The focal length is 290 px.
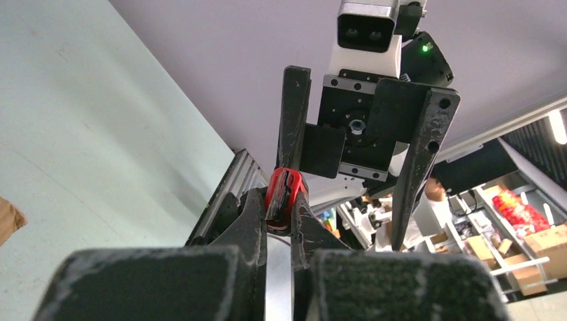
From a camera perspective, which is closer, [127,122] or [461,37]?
[127,122]

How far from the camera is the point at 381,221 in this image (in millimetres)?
1544

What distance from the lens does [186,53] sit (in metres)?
0.79

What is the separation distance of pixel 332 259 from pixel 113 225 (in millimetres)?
501

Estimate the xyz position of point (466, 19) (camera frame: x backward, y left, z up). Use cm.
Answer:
(-66.8, -42.4, 33.4)

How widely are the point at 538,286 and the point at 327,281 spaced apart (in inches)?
176.37

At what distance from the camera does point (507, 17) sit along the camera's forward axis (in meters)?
0.66

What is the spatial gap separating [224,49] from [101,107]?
363mm

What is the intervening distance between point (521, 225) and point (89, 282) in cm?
472.1

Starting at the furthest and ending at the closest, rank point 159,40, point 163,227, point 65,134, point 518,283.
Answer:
point 518,283
point 159,40
point 163,227
point 65,134

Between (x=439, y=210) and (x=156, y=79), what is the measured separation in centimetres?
103.4

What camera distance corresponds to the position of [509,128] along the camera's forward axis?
0.77 meters

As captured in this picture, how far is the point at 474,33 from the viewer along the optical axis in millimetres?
680

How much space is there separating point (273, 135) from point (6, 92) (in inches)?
23.77

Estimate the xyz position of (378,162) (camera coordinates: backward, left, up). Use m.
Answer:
(-0.269, -0.087, -0.001)

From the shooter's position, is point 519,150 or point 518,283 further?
point 519,150

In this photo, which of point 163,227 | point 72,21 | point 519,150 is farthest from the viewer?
point 519,150

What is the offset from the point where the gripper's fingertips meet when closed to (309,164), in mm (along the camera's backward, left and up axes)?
(-122, -25, 15)

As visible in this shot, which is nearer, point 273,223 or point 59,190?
point 273,223

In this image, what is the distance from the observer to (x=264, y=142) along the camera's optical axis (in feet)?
2.96

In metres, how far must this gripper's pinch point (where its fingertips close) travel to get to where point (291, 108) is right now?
0.11

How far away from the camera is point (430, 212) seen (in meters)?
1.06

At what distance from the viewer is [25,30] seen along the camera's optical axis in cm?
47.3

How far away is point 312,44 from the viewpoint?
744 millimetres

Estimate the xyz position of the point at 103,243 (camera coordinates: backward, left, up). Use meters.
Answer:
(-0.421, 0.270, -0.122)

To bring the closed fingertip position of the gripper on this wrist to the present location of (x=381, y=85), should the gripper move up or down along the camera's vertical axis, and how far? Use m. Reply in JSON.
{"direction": "up", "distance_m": 0.078}

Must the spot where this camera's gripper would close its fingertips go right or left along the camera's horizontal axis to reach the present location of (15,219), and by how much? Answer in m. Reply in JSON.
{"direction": "left", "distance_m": 0.170}
